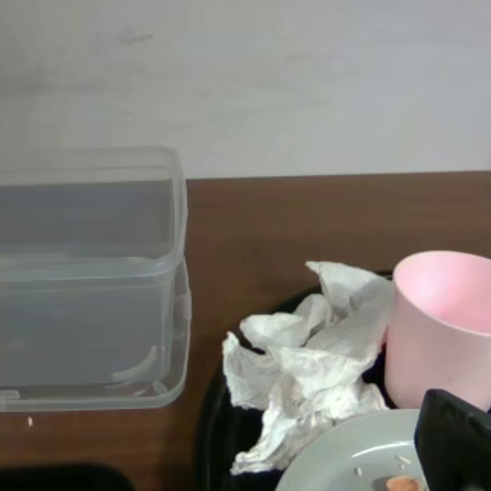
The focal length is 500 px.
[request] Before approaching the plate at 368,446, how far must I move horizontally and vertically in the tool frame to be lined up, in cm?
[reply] right 10.2cm; down 14.5cm
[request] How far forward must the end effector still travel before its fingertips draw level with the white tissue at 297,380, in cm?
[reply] approximately 15.1cm
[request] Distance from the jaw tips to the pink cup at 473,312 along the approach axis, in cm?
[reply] approximately 17.9cm
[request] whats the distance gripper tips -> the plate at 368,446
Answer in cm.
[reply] approximately 21.5cm
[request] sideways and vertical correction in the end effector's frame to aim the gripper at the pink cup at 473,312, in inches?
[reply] right 7.0in; down 3.8in
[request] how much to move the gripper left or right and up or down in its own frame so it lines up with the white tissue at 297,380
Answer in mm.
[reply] right 66mm; down 124mm
